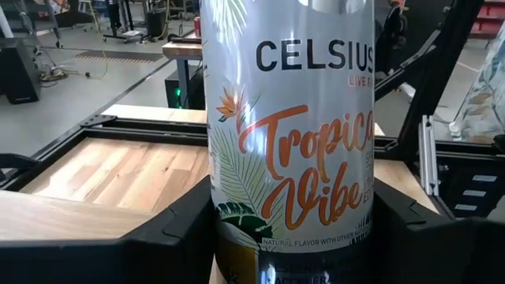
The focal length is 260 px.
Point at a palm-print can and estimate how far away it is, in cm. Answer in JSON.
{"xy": [288, 47], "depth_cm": 6.5}
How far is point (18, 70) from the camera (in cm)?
266.5
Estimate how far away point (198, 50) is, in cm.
150.2
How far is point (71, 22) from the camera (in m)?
5.20
